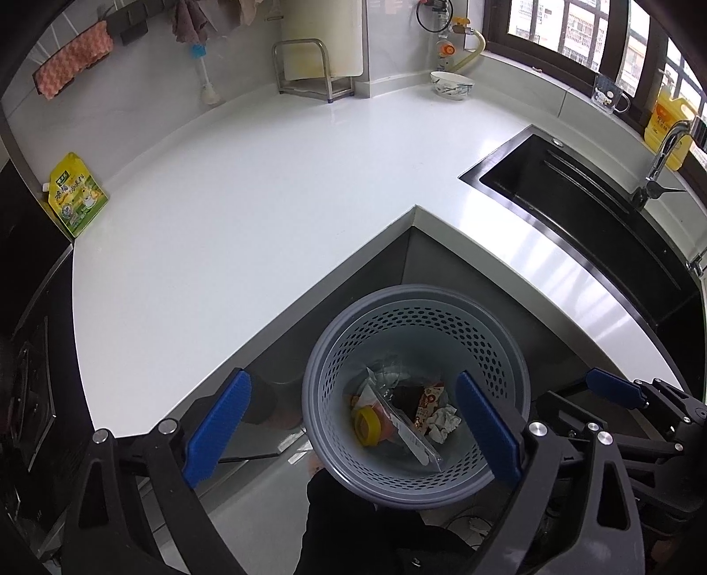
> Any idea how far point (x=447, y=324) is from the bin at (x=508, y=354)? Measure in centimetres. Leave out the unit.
10.4
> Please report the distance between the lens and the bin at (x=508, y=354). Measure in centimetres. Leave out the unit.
29.3
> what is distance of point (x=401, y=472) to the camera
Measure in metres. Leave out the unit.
0.328
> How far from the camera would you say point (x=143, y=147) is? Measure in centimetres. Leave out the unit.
42.4
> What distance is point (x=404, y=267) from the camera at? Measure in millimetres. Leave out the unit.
466
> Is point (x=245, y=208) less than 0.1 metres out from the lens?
No
